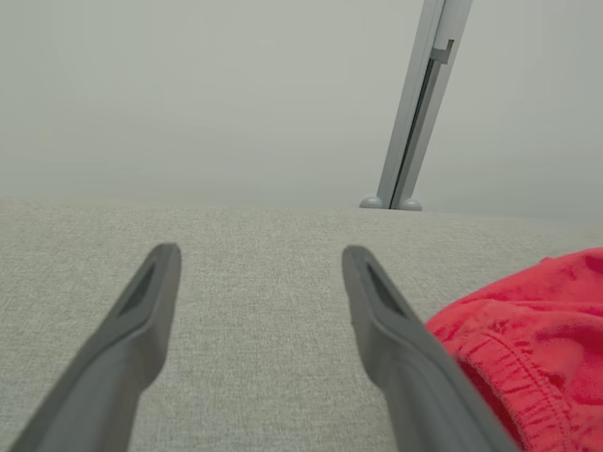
estimated depth of the surface at (x=26, y=60) = 59 centimeters
estimated depth of the surface at (x=424, y=221) = 43 centimeters
estimated depth of the surface at (x=196, y=257) = 32 centimeters
estimated depth of the surface at (x=202, y=37) = 61 centimeters
estimated depth of the surface at (x=260, y=333) = 26 centimeters
estimated depth of the surface at (x=368, y=44) = 64 centimeters
